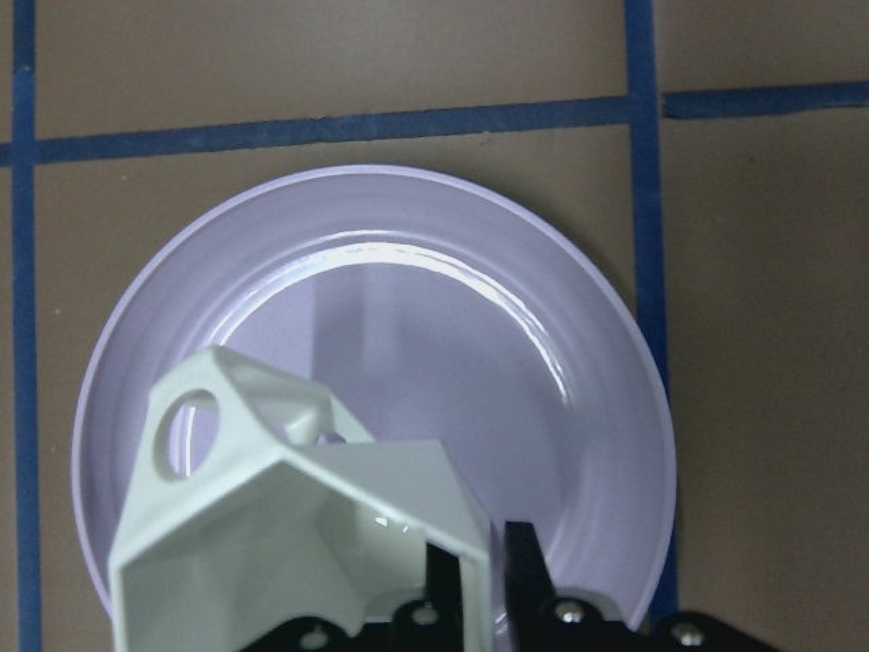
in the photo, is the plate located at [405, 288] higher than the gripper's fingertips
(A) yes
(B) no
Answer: A
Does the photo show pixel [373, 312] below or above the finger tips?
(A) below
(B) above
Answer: B
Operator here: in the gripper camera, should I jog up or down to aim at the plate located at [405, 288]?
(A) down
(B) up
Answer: B
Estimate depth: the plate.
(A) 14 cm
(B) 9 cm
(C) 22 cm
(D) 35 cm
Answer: C
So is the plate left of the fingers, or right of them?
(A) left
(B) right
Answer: A
